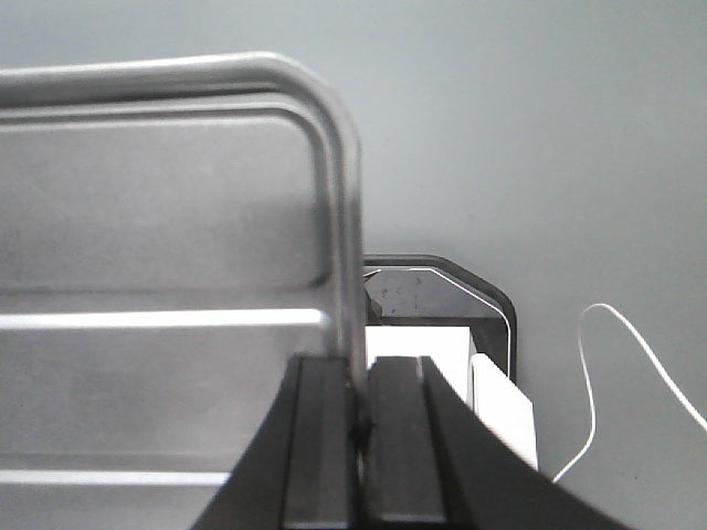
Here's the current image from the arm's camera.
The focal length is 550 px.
**Question:** So how far away from us is point 314,316 in this picture? Tell me briefly.
**Answer:** Point 314,316 appears at a camera distance of 13.5 centimeters.

**Question:** Estimate the real-world distance between point 105,487 and point 46,175. Tell me briefly.
**Answer:** Point 105,487 and point 46,175 sit about 8.3 centimeters from each other.

**Question:** What's the range from the camera to point 46,175? Tell me briefly.
**Answer:** The estimated depth of point 46,175 from the camera is 12.7 centimeters.

**Question:** Find the depth of point 105,487. Tell me briefly.
**Answer:** Point 105,487 has a depth from the camera of 14.6 centimeters.

**Question:** Not the pixel distance, the real one: how far is point 48,139 from point 98,87? Tell me briefly.
**Answer:** The Euclidean distance from point 48,139 to point 98,87 measures 1.7 centimeters.

**Question:** distance from point 370,109 to point 240,113? Tell me briefly.
**Answer:** Taking depth into account, point 370,109 and point 240,113 are 112.2 centimeters apart.

